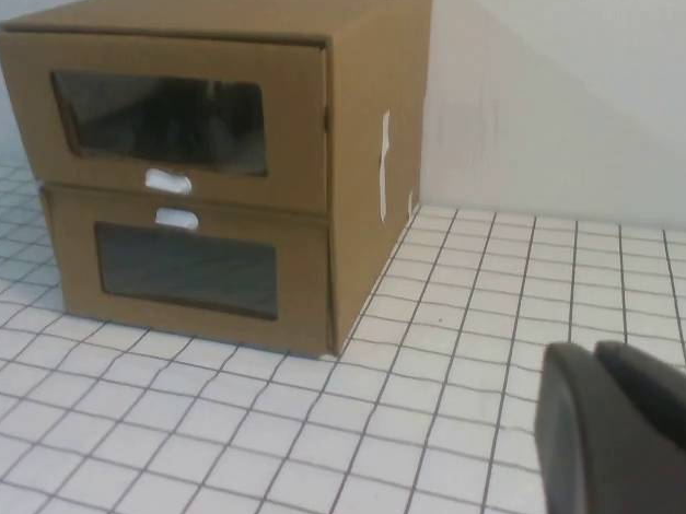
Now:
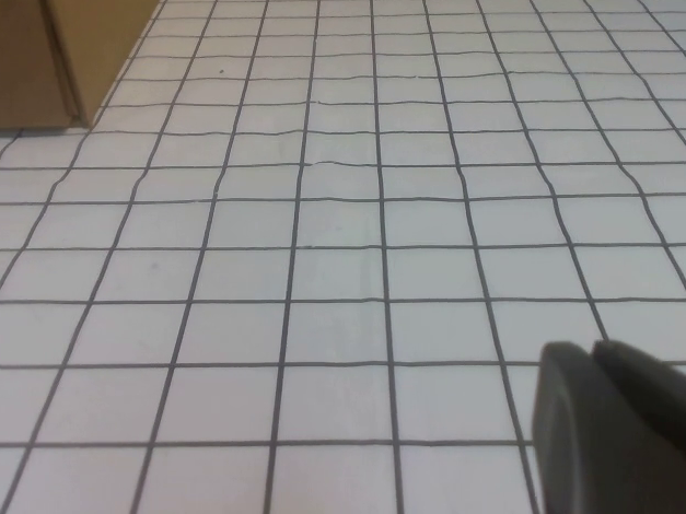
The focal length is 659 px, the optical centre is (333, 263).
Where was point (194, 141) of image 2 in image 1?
[413, 385]
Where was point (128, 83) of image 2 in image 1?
[368, 319]
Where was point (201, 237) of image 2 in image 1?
[412, 479]
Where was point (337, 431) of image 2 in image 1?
out of view
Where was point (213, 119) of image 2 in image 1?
[430, 366]
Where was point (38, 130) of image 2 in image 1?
[302, 352]
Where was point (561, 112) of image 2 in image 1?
out of view
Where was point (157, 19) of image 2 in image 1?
[394, 258]
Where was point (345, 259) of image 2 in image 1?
out of view
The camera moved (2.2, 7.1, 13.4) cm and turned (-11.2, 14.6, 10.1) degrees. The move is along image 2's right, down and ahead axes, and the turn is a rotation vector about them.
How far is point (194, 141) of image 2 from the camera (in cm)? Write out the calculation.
Same point in image 1: (413, 385)
Lens distortion: small
Corrected for the turn = (413, 385) rotated by (11.2, -14.6, -10.1) degrees = (253, 254)
Parallax in y = 254 - 141 = 113 px
Pixels from centre = 254 - 263 = -9 px
Depth = (focal length * move down - pixels from centre * move ahead) / parallax = (659 * 7.1 - (-9) * 13.4) / 113 = (4678.9 - (-120.6)) / 113 = 4799.5 / 113 = 42.5 cm
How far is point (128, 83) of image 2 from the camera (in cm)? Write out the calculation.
Same point in image 1: (368, 319)
Lens distortion: small
Corrected for the turn = (368, 319) rotated by (11.2, -14.6, -10.1) degrees = (196, 198)
Parallax in y = 198 - 83 = 115 px
Pixels from centre = 198 - 263 = -65 px
Depth = (focal length * move down - pixels from centre * move ahead) / parallax = (659 * 7.1 - (-65) * 13.4) / 115 = (4678.9 - (-871)) / 115 = 5549.9 / 115 = 48.3 cm
